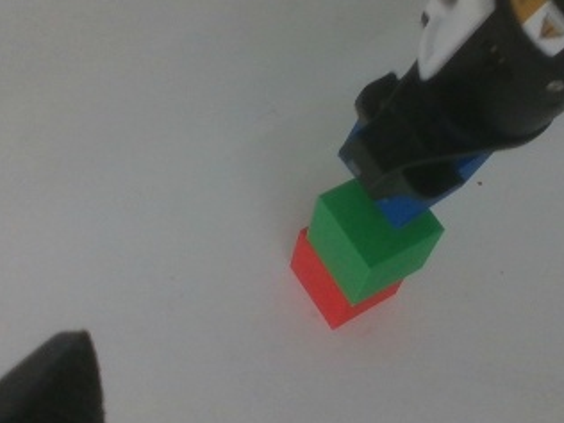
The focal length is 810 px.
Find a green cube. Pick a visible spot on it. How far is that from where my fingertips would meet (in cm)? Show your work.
Where the fingertips would meet: at (359, 376), depth ≈ 11.9 cm
Green cube: at (373, 252), depth ≈ 42.2 cm
Ahead = object depth - fingertip depth = 42.2 - 11.9 = 30.3 cm
Right of the fingertips ≈ 1.7 cm
Down from the fingertips ≈ 0.8 cm
Total distance = √(ahead² + right² + down²) = √(30.3² + 1.7² + 0.8²) = 30.4 cm
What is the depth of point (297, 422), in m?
0.465
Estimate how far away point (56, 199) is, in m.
0.523
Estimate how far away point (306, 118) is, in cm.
58.3
